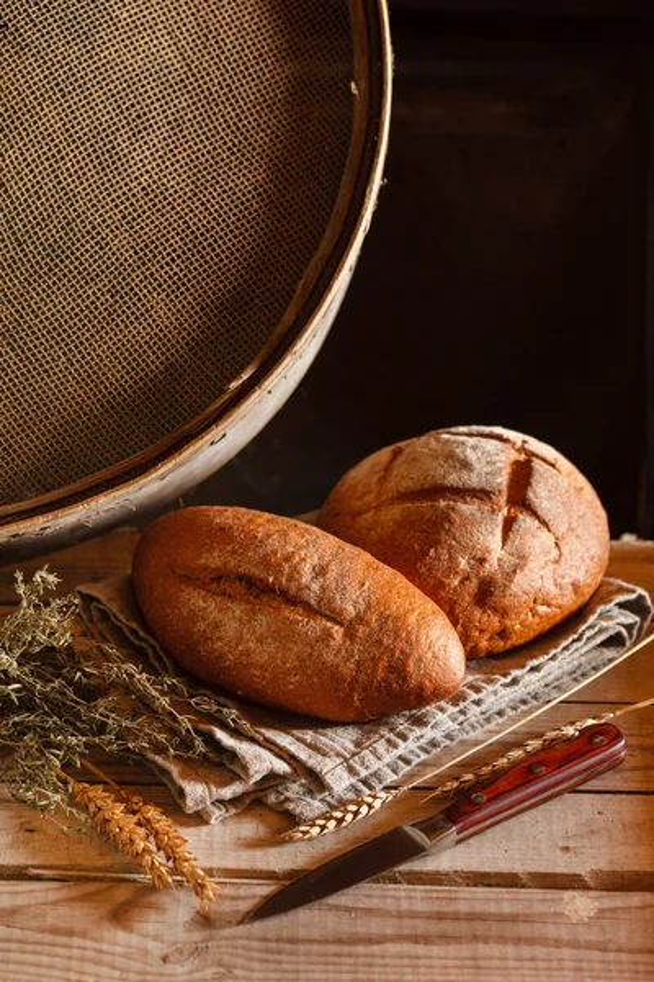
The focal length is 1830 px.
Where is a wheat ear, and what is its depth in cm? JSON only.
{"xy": [342, 815], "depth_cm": 95.4}
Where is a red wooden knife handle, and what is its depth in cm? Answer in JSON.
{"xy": [538, 779], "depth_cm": 96.7}
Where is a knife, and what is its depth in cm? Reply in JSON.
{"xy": [461, 815], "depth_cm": 94.8}
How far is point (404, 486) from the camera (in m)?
1.072
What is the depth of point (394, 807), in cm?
98.2
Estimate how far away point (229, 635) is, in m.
0.994
